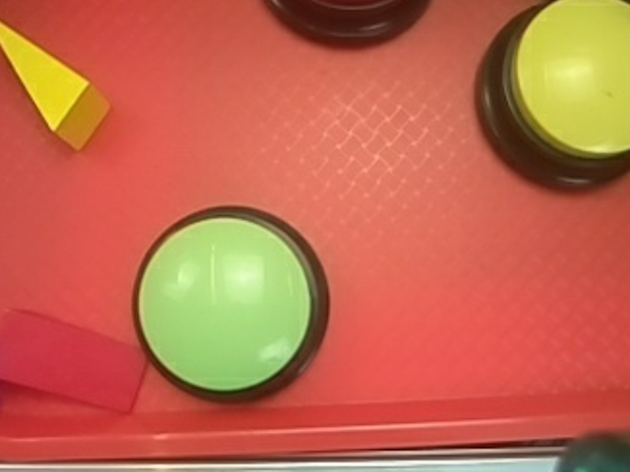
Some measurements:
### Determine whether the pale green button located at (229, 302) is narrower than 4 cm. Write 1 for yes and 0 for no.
0

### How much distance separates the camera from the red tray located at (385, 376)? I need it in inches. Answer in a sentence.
The red tray located at (385, 376) lies at roughly 11.3 in from the camera.

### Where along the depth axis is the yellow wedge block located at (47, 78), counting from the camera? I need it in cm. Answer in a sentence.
Along the camera's viewing axis, the yellow wedge block located at (47, 78) is 26.3 cm out.

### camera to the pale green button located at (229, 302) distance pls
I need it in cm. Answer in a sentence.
Seen from the camera, the pale green button located at (229, 302) lies at a depth of 25.7 cm.

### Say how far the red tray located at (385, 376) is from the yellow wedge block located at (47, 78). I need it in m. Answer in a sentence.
The Euclidean distance from the red tray located at (385, 376) to the yellow wedge block located at (47, 78) measures 0.194 m.

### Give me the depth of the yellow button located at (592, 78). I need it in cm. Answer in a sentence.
The depth of the yellow button located at (592, 78) is 26.0 cm.

